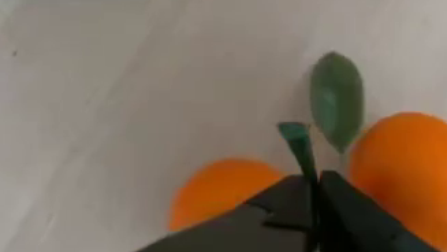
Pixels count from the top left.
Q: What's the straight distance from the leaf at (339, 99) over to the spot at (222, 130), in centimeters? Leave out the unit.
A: 4.2
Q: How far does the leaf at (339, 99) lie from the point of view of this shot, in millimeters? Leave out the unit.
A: 142
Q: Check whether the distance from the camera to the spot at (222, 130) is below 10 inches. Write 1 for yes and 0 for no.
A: 1
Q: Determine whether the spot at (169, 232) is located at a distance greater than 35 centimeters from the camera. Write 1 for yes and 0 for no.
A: 0
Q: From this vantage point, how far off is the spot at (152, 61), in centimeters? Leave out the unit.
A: 15.9
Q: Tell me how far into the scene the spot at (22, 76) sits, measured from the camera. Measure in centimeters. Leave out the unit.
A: 16.2
